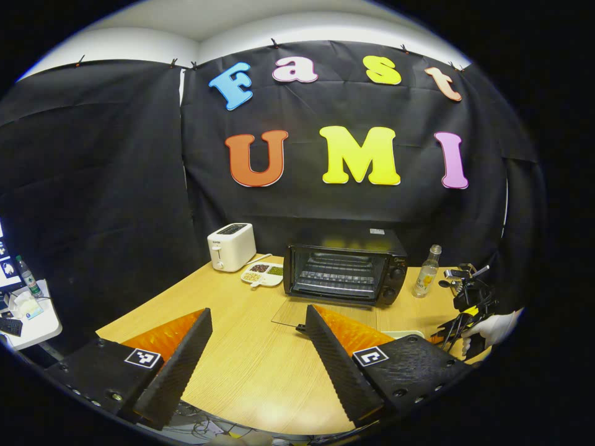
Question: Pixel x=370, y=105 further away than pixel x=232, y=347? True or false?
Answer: True.

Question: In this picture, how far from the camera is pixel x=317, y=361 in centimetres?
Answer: 33.5

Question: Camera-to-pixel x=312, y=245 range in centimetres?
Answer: 53.7

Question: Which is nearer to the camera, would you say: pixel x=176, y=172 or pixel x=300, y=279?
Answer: pixel x=300, y=279

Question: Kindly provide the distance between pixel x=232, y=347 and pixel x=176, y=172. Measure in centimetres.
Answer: 90.4

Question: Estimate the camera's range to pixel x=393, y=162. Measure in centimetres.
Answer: 77.8

